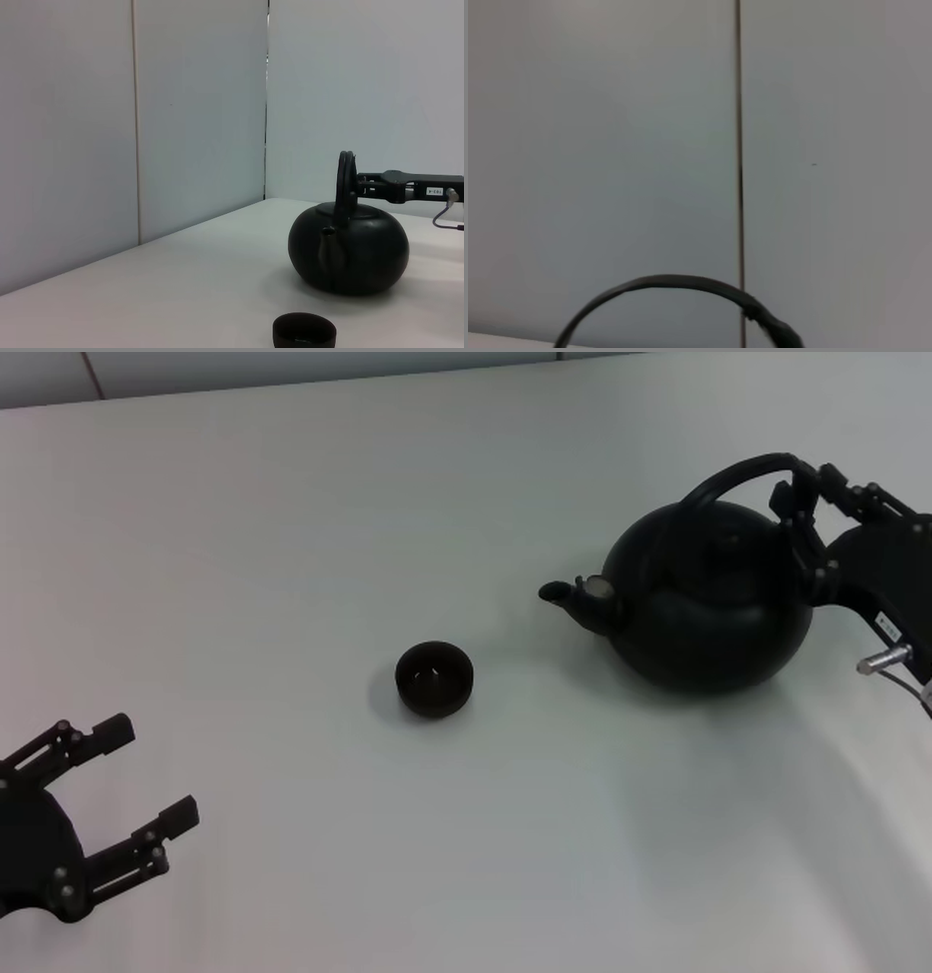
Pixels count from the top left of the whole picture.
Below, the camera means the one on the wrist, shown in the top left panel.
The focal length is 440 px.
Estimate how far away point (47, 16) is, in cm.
50.9
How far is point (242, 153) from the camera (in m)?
0.902
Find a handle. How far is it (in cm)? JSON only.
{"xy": [346, 177], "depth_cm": 47.7}
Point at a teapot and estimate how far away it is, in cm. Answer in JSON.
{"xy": [348, 248], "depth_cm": 46.1}
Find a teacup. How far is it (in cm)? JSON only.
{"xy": [304, 334], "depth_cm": 37.9}
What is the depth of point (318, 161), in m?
0.938
